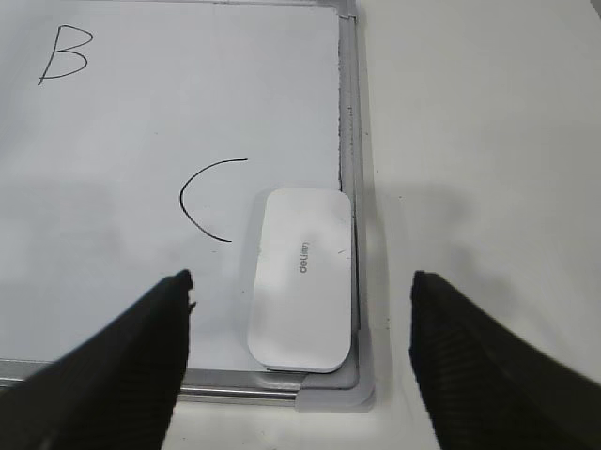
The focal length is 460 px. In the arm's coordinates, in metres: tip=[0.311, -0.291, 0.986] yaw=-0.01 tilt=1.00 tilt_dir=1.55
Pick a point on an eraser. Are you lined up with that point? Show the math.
Eraser: pixel (300, 277)
Where the gripper would land if lowered vertically: (290, 418)
Gap right in the picture ≈ 0.007 m
Gap up in the picture ≈ 0.075 m
Picture right, in the arm's axes = (cos(yaw), sin(yaw)) = (cos(-0.01), sin(-0.01)) = (1.000, -0.010)
Picture up, in the arm's axes = (-sin(yaw), cos(yaw)) = (0.010, 1.000)
Move = gap right × picture right + gap up × picture up = 0.007 × (1.000, -0.010) + 0.075 × (0.010, 1.000) = (0.008, 0.075) m
New position = tip + move = (0.311, -0.291) + (0.008, 0.075) = (0.319, -0.216) m
Distance to move = √(0.008² + 0.075²) = 0.075 m
Lined up (within 0.02 m)? 0.075 ≥ 0.02, so no
